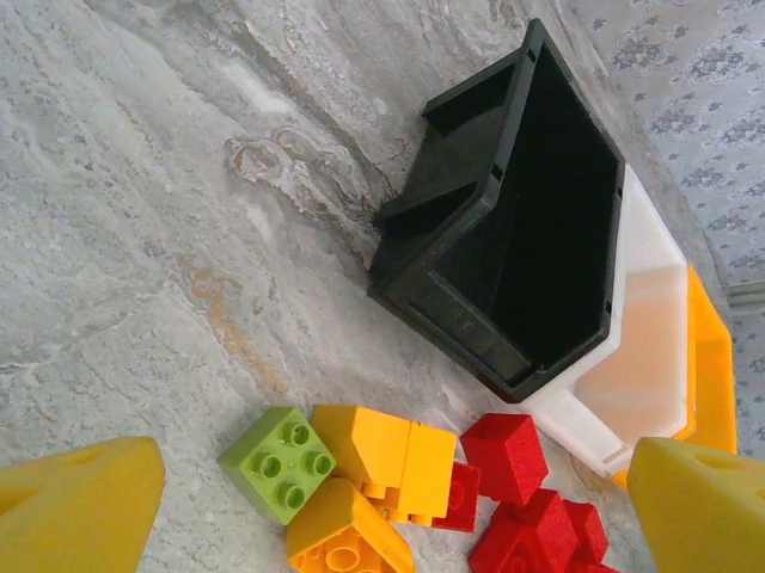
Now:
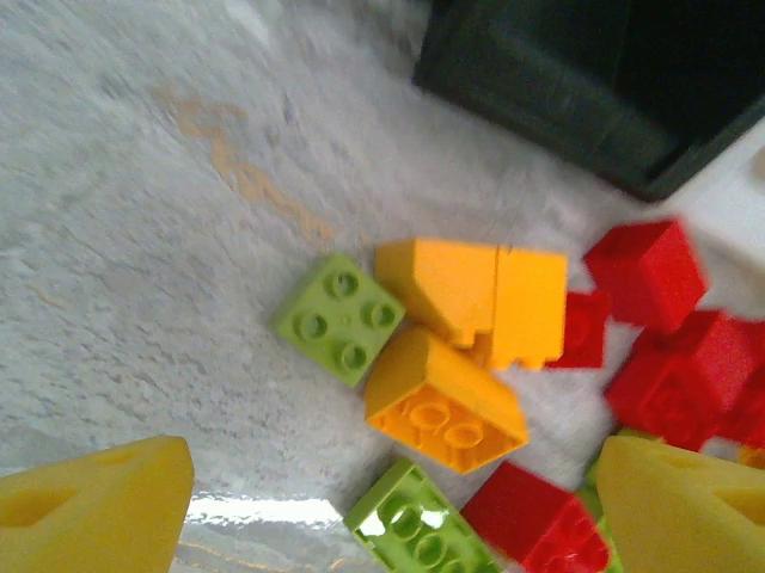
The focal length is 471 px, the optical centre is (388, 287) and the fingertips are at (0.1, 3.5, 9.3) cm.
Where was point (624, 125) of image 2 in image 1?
[499, 345]
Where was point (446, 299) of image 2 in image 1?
[370, 456]
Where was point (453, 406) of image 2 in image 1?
[362, 551]
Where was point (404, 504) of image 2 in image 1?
out of view
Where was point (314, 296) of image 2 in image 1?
[273, 440]
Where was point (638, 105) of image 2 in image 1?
[509, 332]
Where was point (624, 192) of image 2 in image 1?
[493, 392]
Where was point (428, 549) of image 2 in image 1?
out of view
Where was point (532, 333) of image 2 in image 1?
[427, 493]
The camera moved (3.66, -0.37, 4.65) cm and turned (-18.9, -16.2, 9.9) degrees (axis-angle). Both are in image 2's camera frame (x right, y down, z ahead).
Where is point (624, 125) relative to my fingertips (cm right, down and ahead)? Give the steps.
Same point in image 1: (499, 345)
Lens distortion: small, but there's too little parallax to triangulate reliably
Estimated depth: about 17.0 cm
Right of the camera = (x - centre x) * depth / focal length = (624 - 388) * 17.0 / 471 = 8.5 cm
Down from the camera = (y - centre y) * depth / focal length = (125 - 287) * 17.0 / 471 = -5.8 cm
Offset = (right, down, depth) - fingertips = (8.5, -5.8, 17.0) - (0.1, 3.5, 9.3) = (8.4, -9.3, 7.7) cm
Is that point where the fingertips would close? no
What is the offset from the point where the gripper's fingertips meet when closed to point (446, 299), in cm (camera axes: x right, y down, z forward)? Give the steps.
Same point in image 1: (370, 456)
Lens distortion: small
With the camera's turn undone = (370, 456) rotated by (18.9, 16.2, -9.9) degrees = (519, 286)
Parallax in x = 519 - 446 = 73 px
Pixels from centre = 519 - 388 = 131 px
Depth = (focal length * move right - pixels from centre * move ahead) / parallax = (471 * 3.66 - 131 * 4.65) / 73 = (1723.86 - 609.15) / 73 = 1114.71 / 73 = 15.3 cm
Right of the camera = (x - centre x) * depth / focal length = (446 - 388) * 15.3 / 471 = 1.9 cm
Down from the camera = (y - centre y) * depth / focal length = (299 - 287) * 15.3 / 471 = 0.4 cm
Offset = (right, down, depth) - fingertips = (1.9, 0.4, 15.3) - (0.1, 3.5, 9.3) = (1.8, -3.1, 6.0) cm
Is that point where the fingertips would close? no
